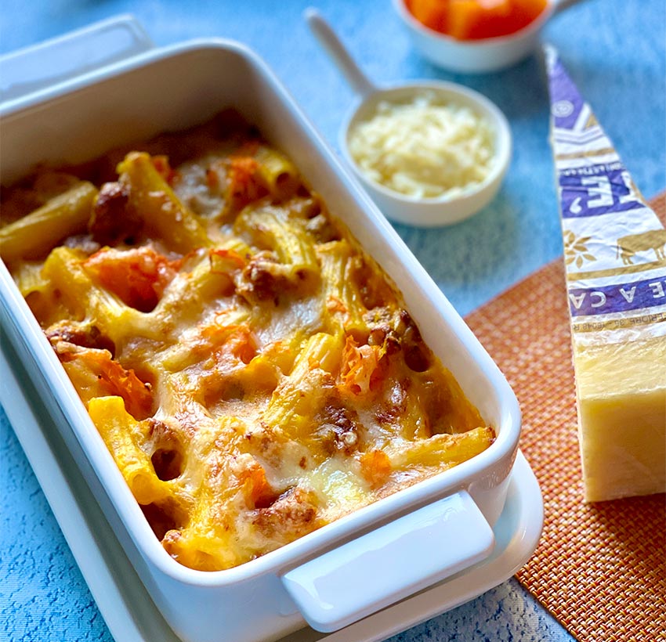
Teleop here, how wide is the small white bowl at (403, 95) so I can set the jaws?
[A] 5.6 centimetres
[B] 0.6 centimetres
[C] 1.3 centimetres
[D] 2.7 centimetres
[A]
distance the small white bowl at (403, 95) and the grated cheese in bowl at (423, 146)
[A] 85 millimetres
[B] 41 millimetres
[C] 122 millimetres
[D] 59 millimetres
[B]
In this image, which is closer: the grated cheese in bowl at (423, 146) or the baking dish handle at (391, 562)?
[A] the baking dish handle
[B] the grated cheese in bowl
[A]
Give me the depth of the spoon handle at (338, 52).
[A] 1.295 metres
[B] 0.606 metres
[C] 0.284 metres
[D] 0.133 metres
[B]
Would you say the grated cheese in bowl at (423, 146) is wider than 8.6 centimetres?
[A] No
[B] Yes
[A]
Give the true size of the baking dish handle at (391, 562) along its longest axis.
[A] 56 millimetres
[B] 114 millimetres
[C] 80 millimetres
[A]
